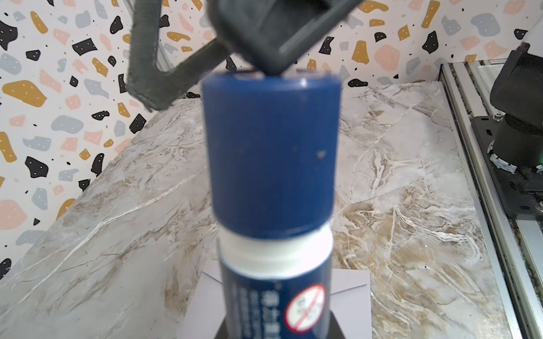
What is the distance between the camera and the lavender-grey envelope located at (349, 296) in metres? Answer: 0.305
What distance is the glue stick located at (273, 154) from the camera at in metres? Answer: 0.042
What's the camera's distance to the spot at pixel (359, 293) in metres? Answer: 0.305
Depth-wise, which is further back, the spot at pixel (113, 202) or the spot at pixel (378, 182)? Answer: spot at pixel (113, 202)
